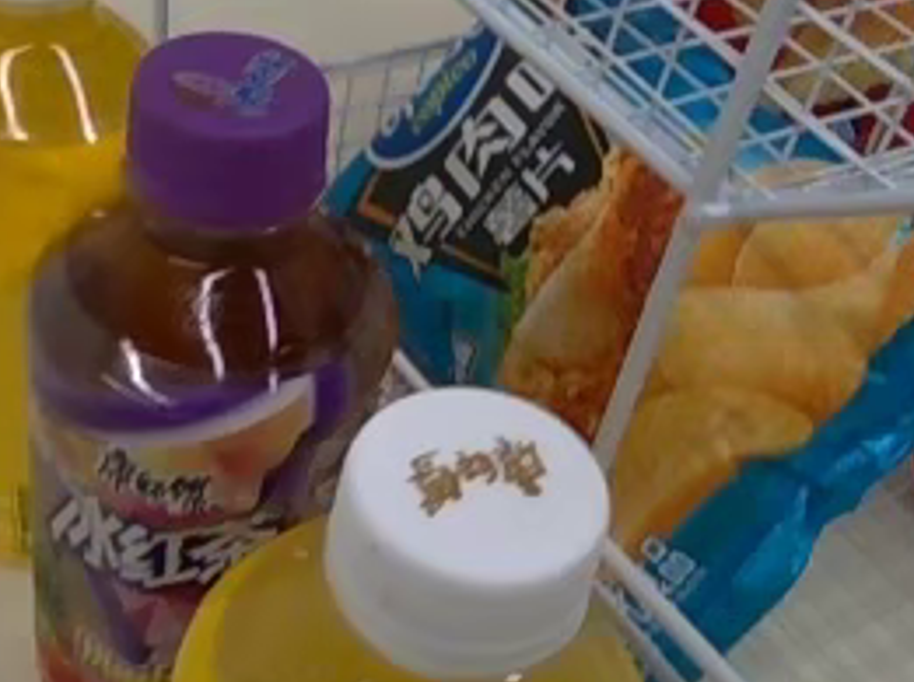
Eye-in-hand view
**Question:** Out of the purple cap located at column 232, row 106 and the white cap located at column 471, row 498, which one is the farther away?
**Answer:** purple cap

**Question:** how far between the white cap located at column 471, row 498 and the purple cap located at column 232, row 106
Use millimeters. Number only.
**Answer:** 75

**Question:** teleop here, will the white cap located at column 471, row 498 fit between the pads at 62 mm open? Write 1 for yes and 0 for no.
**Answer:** 1

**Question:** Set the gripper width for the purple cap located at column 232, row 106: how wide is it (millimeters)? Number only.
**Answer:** 28

